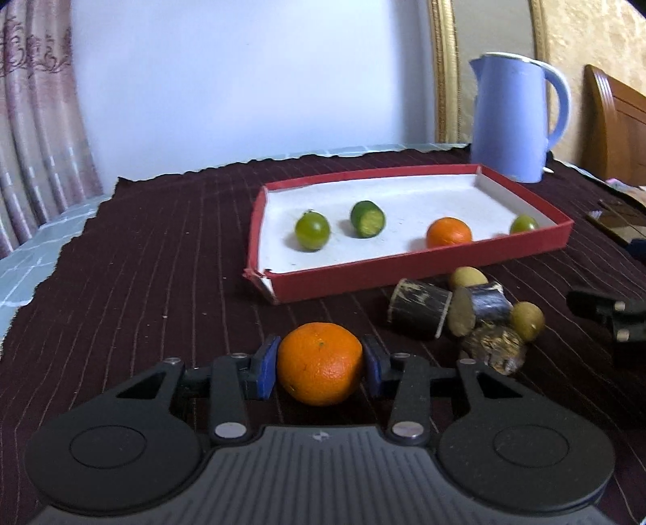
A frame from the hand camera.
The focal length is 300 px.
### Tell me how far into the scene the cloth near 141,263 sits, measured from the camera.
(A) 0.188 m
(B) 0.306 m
B

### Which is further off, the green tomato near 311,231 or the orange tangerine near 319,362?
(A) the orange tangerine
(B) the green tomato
B

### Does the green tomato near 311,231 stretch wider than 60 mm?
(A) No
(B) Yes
A

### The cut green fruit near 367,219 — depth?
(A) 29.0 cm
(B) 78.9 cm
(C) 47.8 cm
A

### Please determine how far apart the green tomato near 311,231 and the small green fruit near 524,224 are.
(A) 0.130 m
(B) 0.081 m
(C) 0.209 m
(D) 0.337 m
C

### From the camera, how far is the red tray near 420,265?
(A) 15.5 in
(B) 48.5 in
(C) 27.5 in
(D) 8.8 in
D

